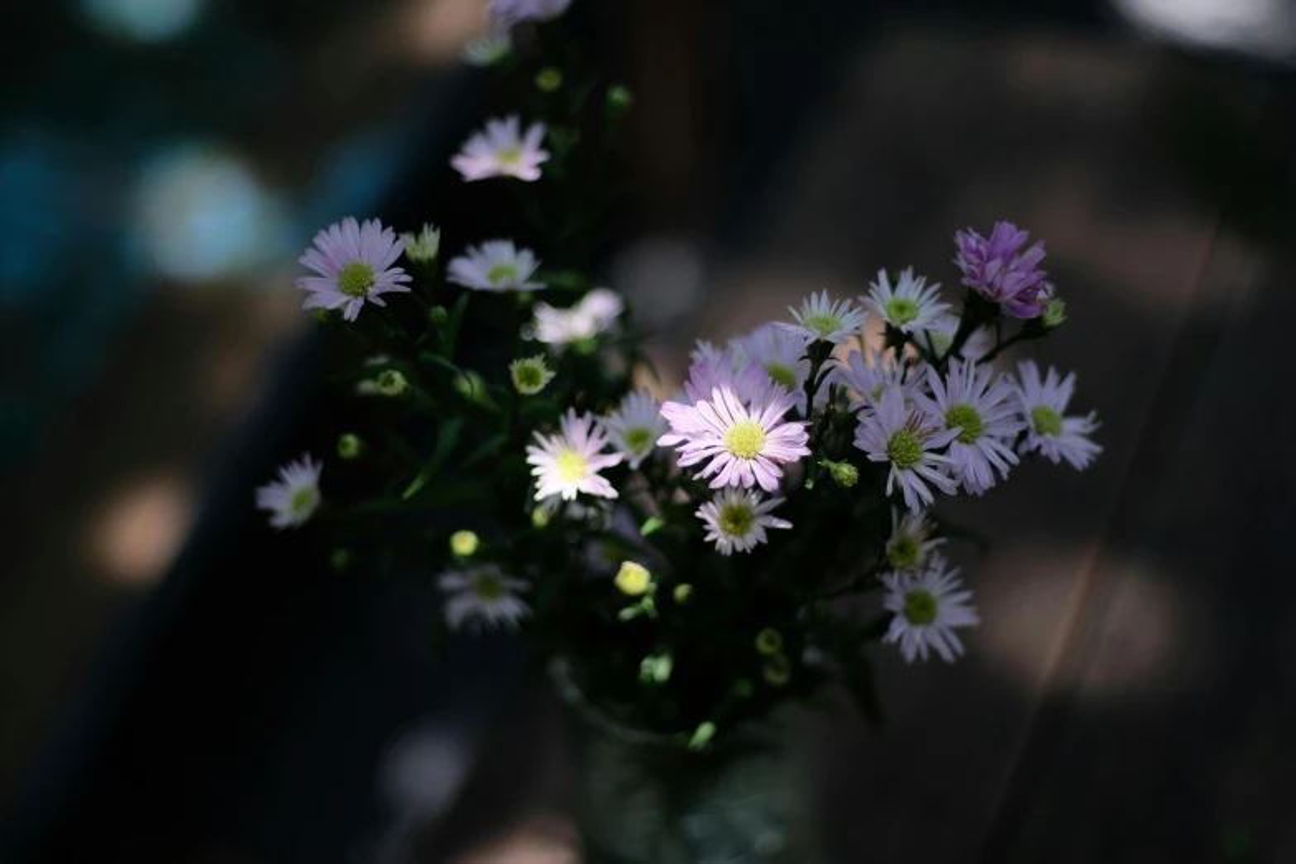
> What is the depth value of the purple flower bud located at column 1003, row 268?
13.4 in
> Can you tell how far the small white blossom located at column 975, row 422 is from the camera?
13.4 in
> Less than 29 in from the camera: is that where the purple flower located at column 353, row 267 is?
yes
